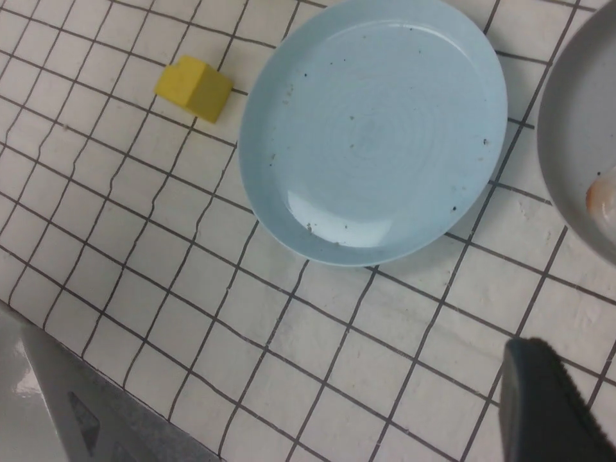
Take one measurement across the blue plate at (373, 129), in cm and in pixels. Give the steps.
Real span ≈ 18.4 cm
Edges: (240, 132), (504, 132)
Span in the image = 504 - 240 = 264 px
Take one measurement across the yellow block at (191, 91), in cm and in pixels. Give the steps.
Real span ≈ 3.6 cm
Edges: (183, 108), (206, 64)
Span in the image = √((206 - 183)² + (108 - 64)²) = 50 px
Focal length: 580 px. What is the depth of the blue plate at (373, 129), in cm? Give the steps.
Distance = focal length × real span / span in the image = 580 × 18.4 / 264 = 40.4 cm
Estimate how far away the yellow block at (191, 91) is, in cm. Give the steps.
Distance = focal length × real span / span in the image = 580 × 3.6 / 50 = 41.8 cm
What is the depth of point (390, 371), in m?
0.355
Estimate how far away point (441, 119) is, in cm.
37.5
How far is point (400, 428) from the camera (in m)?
0.346
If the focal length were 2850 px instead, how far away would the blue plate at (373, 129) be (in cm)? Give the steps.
Distance = focal length × real span / span in the image = 2850 × 18.4 / 264 = 198.6 cm
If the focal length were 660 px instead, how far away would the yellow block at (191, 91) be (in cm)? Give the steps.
Distance = focal length × real span / span in the image = 660 × 3.6 / 50 = 47.5 cm
